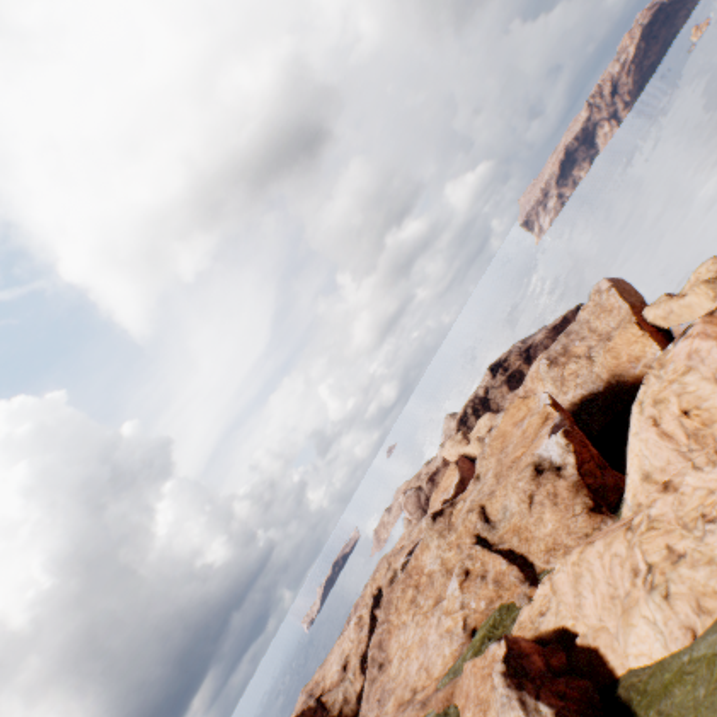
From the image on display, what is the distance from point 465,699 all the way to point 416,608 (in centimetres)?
3031

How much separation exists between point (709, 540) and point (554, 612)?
11.8 m

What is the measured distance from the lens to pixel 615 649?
21948mm

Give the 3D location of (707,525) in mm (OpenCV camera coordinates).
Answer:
(12462, 6012, 19397)

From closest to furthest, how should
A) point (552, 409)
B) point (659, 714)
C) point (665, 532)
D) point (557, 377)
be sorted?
point (659, 714) → point (665, 532) → point (552, 409) → point (557, 377)

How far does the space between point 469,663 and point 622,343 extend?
43.7 meters

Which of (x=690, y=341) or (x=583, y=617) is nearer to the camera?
(x=583, y=617)

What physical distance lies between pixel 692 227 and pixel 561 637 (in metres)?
70.6

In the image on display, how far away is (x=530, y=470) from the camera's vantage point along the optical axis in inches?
1728

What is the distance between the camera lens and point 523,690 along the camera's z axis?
2137 centimetres

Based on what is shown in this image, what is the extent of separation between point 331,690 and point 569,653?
6204 cm

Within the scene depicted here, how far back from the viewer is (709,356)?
26.3 meters

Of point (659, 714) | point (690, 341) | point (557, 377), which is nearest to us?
point (659, 714)

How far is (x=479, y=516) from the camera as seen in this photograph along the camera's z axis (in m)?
50.1

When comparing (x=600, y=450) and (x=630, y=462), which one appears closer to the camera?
(x=630, y=462)

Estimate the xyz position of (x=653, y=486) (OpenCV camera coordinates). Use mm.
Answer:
(14691, 6448, 27132)

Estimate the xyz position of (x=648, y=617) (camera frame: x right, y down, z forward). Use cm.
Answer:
(1086, 976, 2017)

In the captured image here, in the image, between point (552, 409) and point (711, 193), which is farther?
point (711, 193)

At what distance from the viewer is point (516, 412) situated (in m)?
60.8

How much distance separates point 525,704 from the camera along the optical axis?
20.7 m

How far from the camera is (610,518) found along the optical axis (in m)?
36.1

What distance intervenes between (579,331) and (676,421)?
51.2 m

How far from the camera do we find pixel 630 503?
28.8m
